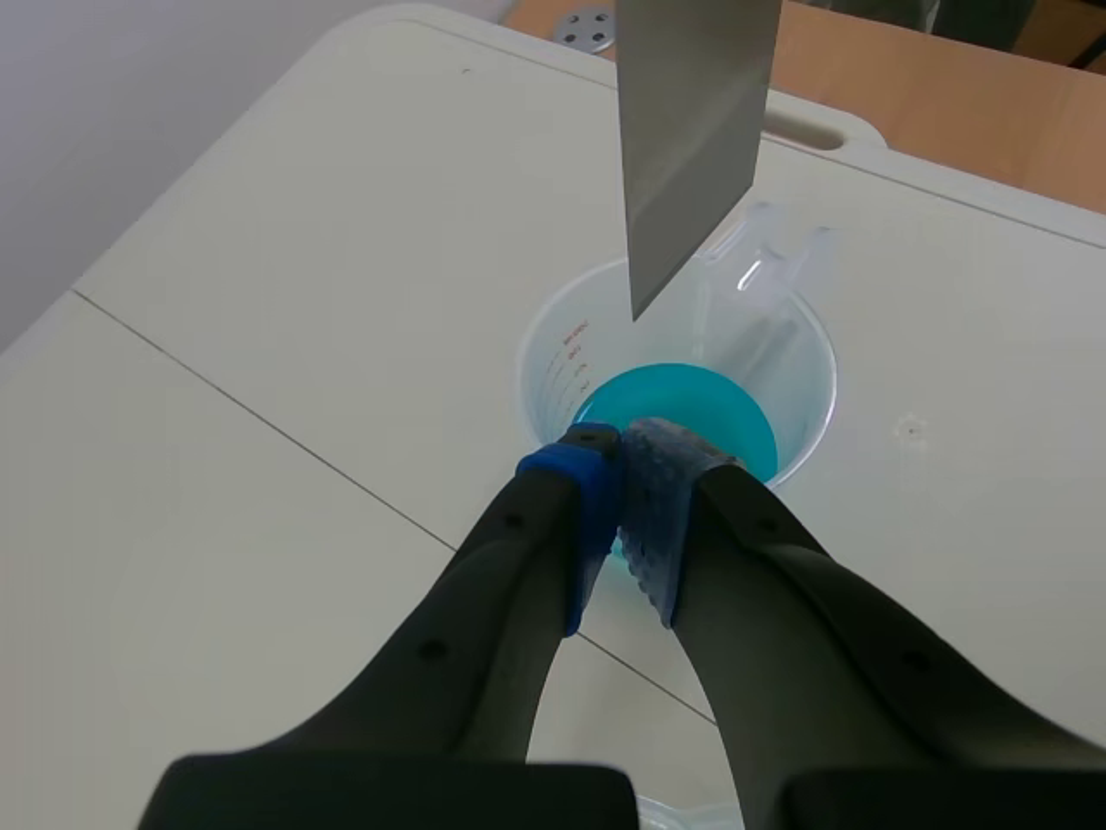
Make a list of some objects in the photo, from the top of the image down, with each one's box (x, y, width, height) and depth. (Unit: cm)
- gray metal plate: [555, 5, 60, 49], 73.2 cm
- clear plastic measuring cup: [517, 206, 319, 282], 23.5 cm

